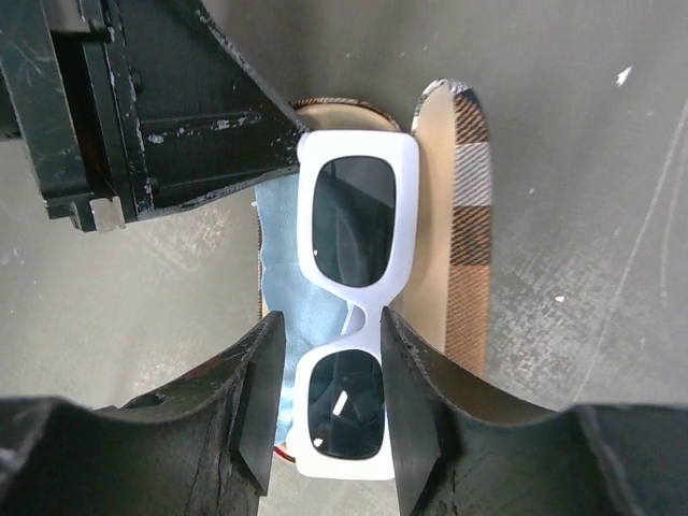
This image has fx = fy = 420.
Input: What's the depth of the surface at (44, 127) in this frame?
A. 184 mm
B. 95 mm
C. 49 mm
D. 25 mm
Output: B.
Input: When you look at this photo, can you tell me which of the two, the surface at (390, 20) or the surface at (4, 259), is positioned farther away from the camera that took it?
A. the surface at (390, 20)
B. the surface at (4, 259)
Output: B.
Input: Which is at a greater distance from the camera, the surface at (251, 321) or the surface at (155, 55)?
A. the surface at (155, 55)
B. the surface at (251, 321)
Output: B.
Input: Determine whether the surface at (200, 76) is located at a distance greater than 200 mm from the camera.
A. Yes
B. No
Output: B.
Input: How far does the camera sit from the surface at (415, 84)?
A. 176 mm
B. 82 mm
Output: A.
